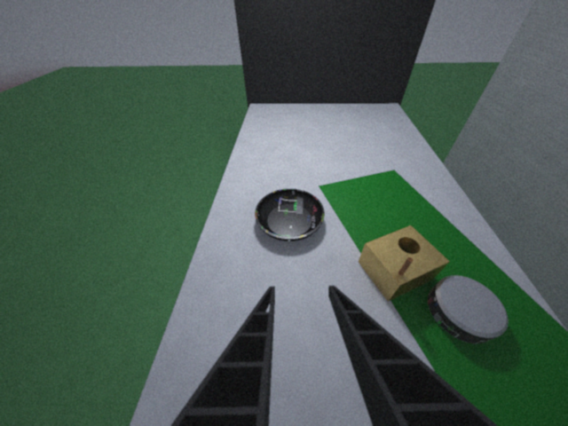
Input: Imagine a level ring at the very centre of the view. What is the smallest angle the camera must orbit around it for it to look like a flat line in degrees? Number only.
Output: 46
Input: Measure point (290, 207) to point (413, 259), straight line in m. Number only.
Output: 0.247
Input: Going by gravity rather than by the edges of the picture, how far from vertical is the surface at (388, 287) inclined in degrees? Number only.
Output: 0
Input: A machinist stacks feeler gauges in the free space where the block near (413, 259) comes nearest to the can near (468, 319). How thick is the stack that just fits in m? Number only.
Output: 0.011
